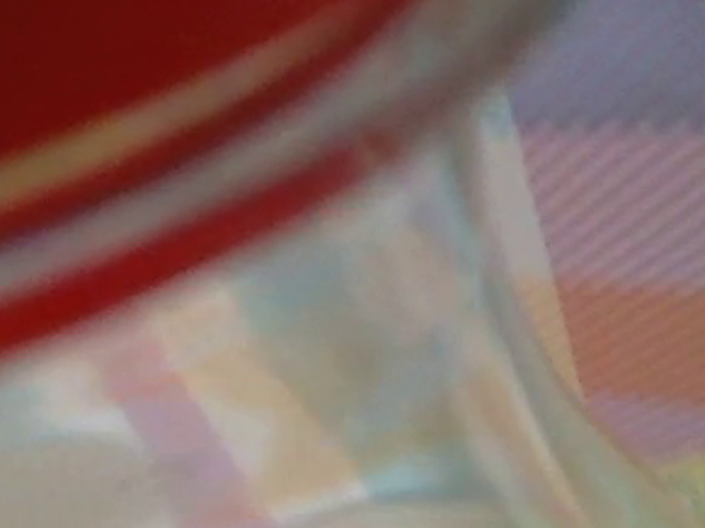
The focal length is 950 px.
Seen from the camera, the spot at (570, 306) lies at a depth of 44 centimetres.
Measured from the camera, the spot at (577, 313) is 44 centimetres away.
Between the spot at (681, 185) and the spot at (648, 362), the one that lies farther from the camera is the spot at (648, 362).
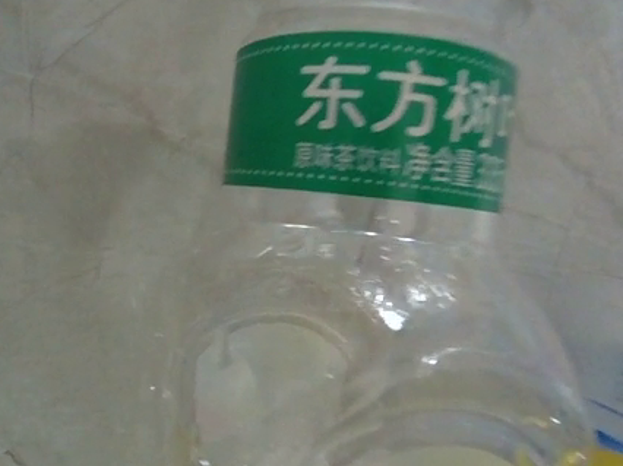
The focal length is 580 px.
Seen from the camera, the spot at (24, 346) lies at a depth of 10 centimetres.
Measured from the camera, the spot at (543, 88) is 13 centimetres away.
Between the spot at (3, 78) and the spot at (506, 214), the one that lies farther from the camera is the spot at (506, 214).
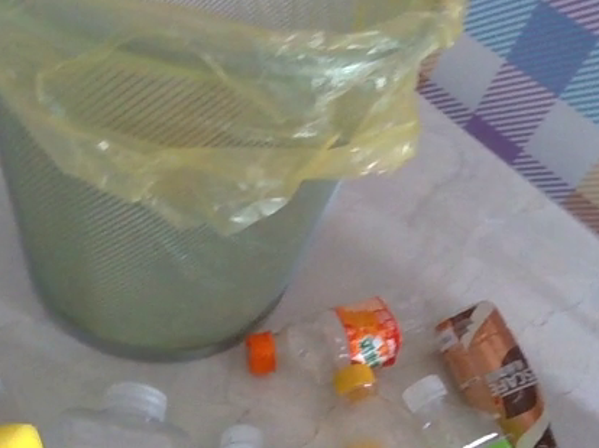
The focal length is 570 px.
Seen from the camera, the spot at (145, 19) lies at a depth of 20 centimetres.
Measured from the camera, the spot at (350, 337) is 42 centimetres away.
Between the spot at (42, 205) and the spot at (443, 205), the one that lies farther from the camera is the spot at (443, 205).
